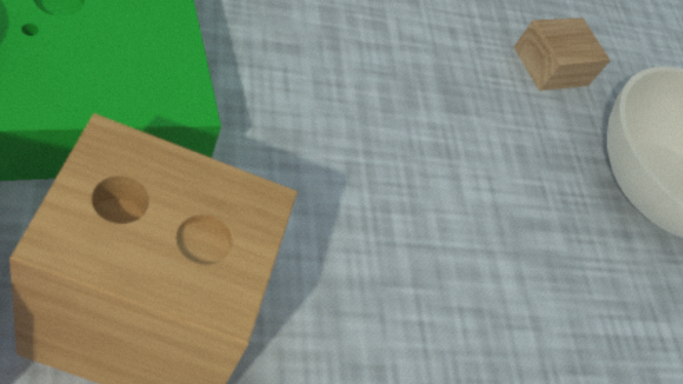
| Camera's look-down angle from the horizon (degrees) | 52 degrees |
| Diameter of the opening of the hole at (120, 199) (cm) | 1.7 cm |
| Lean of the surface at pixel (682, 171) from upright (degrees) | 89 degrees |
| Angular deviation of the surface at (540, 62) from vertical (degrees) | 0 degrees |
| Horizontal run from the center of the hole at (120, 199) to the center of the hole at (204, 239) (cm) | 2.8 cm |
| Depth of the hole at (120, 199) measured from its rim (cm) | 1.3 cm |
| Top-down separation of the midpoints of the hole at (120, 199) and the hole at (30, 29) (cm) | 10.7 cm |
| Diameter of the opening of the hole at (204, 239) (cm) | 1.7 cm |
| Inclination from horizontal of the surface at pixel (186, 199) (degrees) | 0 degrees |
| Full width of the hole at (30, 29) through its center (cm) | 0.7 cm |
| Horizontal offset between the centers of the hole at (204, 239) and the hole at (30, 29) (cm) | 12.9 cm |
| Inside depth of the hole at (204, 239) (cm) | 0.4 cm |
